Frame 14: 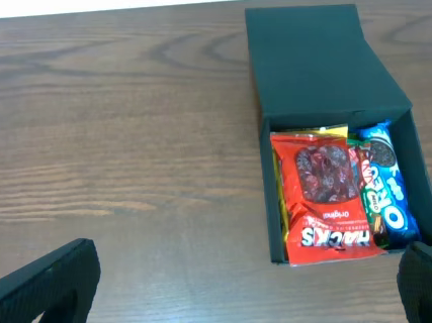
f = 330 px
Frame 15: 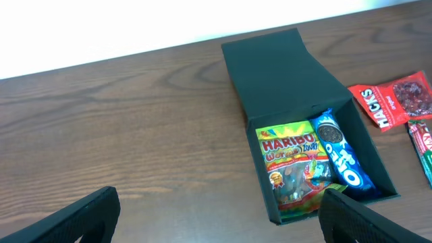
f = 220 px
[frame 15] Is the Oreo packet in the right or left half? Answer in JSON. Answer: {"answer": "right"}
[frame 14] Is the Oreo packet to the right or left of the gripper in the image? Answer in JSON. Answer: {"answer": "right"}
